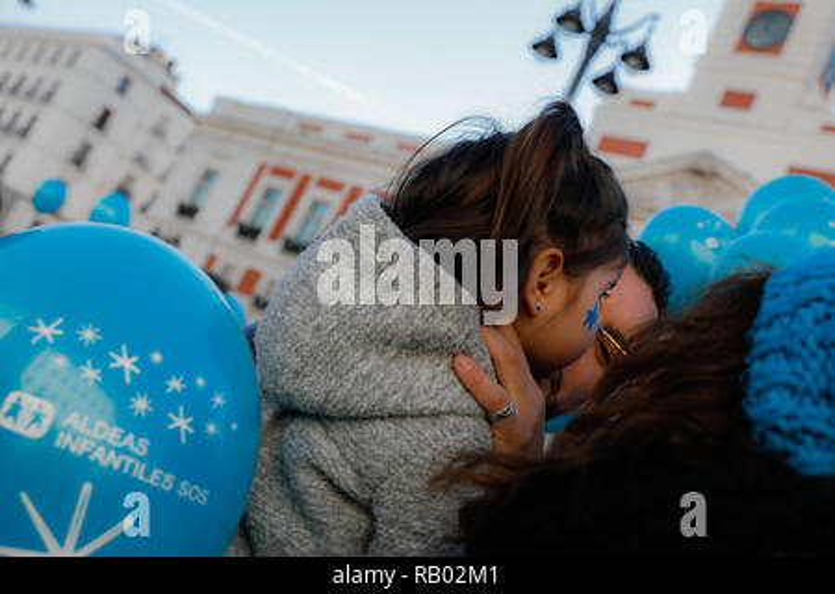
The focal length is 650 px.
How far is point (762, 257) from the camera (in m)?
1.973
